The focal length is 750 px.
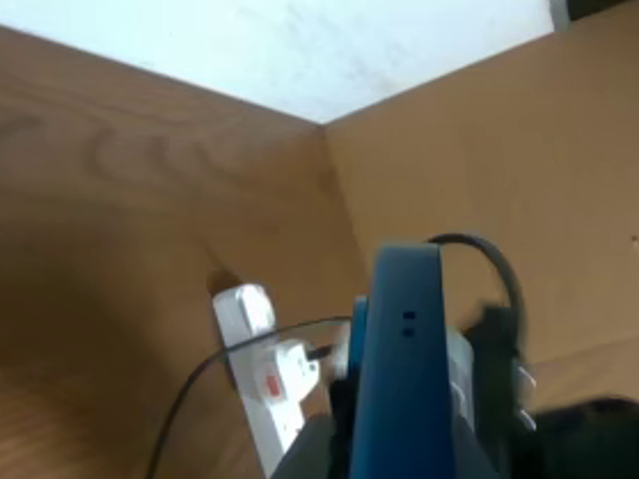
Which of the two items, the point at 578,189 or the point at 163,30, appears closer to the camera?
the point at 163,30

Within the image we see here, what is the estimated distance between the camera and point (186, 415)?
0.582m

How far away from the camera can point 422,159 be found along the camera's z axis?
3.337ft

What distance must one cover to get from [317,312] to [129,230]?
0.326 m

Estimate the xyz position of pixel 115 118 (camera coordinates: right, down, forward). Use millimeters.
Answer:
(-163, -99, 615)

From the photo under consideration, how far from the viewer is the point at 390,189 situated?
103.8 cm

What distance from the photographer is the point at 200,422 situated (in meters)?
0.594

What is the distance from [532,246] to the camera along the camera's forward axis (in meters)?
0.957

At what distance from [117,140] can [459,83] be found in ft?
1.760

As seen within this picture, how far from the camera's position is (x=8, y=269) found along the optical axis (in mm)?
464

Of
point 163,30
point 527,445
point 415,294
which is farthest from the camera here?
point 163,30

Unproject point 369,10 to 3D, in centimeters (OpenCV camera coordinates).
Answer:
(4.8, -21.5, 68.5)

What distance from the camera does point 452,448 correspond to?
80mm

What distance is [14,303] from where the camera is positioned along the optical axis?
1.507ft

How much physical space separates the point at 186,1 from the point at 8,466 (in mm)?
340

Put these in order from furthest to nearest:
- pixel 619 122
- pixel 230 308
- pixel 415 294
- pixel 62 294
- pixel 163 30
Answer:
pixel 619 122, pixel 230 308, pixel 163 30, pixel 62 294, pixel 415 294

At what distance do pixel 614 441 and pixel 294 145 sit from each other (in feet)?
2.349

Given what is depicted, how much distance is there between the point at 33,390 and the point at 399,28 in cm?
50.0

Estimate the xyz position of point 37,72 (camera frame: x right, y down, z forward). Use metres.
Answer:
(-0.198, -0.120, 0.543)

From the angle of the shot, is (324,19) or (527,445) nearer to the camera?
(527,445)

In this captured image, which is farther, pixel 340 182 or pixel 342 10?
pixel 340 182

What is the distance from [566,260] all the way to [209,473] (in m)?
0.555

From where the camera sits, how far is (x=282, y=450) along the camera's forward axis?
64.4cm
